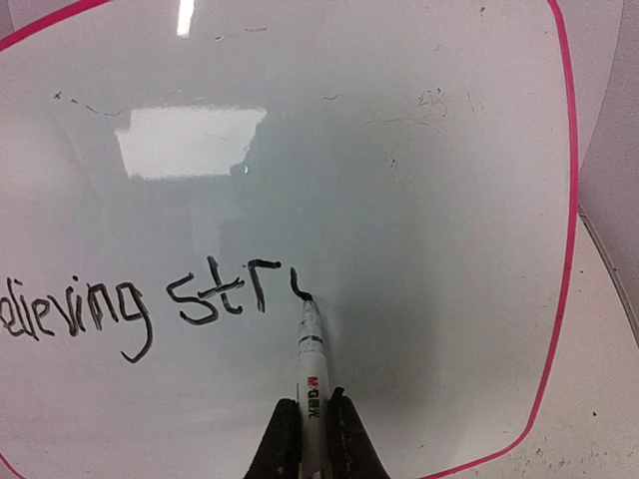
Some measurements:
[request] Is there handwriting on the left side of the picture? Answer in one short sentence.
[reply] Yes, there is handwriting on the left side.
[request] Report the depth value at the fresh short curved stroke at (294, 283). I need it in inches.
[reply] Around 5.7 in
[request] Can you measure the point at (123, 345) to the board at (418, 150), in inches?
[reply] Around 6.5 in
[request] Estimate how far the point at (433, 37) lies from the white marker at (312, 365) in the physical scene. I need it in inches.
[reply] Around 5.4 in
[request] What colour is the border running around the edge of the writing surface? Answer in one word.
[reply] Pink
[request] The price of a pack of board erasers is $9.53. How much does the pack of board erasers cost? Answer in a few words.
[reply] $9.53
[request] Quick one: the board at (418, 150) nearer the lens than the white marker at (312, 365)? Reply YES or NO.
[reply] NO
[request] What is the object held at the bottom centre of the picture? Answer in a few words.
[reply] A white marker pen
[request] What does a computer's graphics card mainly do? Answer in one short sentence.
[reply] It produces the images shown on the screen.
